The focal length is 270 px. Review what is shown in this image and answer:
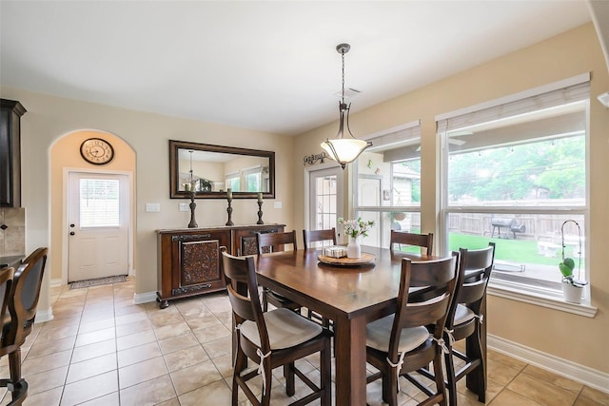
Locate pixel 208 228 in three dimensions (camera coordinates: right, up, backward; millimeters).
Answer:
(-1292, -347, -3689)

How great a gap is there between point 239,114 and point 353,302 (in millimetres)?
3257

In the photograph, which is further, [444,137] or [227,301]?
[227,301]

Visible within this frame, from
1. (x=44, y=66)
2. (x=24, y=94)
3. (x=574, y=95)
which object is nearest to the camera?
(x=574, y=95)

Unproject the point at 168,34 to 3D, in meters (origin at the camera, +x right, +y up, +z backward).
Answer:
(-1.01, 1.25, -2.03)

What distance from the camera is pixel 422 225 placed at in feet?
9.79

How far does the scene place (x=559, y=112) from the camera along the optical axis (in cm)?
217

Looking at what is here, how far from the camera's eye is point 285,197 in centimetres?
488

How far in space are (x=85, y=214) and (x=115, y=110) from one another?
7.07ft

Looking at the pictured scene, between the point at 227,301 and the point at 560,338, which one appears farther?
the point at 227,301

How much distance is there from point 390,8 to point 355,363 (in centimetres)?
207

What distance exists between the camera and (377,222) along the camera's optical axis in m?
3.65

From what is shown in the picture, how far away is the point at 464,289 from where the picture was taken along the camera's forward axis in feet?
5.01

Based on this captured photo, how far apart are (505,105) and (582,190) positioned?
89 centimetres

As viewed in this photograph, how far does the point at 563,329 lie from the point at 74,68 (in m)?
4.63

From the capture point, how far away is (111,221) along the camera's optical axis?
477cm

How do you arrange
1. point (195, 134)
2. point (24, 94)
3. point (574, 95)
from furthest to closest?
point (195, 134) → point (24, 94) → point (574, 95)

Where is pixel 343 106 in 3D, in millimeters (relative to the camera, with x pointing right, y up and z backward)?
(325, 800, -2250)

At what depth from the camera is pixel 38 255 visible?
1.61m

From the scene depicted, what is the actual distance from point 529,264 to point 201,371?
2845mm

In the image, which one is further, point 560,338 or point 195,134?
point 195,134

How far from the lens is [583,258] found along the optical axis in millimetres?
2051

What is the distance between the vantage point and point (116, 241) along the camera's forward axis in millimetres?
4793
